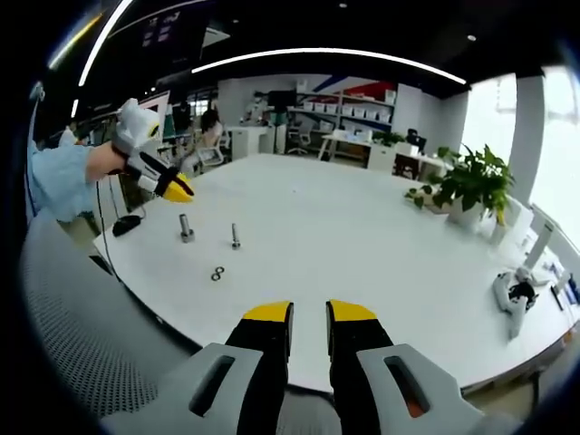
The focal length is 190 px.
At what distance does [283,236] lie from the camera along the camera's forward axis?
46.2cm

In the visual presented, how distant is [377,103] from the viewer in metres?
4.179

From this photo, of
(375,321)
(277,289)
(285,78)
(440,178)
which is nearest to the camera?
(375,321)

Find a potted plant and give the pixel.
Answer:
(471, 181)

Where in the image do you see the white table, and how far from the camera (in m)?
(362, 227), 0.530 m

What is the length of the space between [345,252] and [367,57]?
5438 millimetres

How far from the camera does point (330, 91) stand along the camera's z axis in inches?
177.12

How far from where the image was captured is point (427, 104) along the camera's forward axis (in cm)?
366.0

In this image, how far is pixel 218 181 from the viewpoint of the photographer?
0.751 metres

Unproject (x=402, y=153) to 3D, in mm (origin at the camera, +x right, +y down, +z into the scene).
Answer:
(1546, -990, 2604)

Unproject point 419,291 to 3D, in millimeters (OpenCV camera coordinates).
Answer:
(237, 153, 322)

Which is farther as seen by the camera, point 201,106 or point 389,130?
point 201,106

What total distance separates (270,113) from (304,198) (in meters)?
4.030

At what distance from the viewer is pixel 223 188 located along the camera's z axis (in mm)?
687

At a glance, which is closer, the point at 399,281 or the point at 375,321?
the point at 375,321

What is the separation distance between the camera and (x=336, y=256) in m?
0.409

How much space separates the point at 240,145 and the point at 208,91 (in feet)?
11.425

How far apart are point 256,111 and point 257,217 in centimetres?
513.5

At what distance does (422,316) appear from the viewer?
267 millimetres
